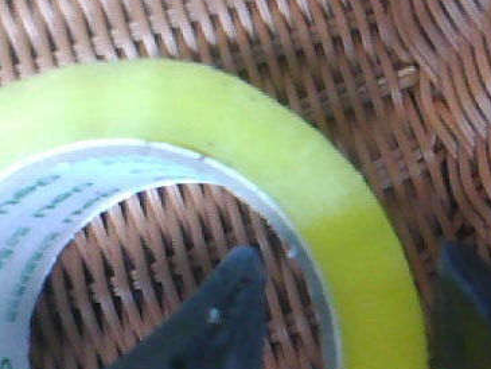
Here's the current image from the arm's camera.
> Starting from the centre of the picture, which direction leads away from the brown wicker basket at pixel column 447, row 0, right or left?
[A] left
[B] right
A
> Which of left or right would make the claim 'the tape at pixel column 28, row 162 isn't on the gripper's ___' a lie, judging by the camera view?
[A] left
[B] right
A
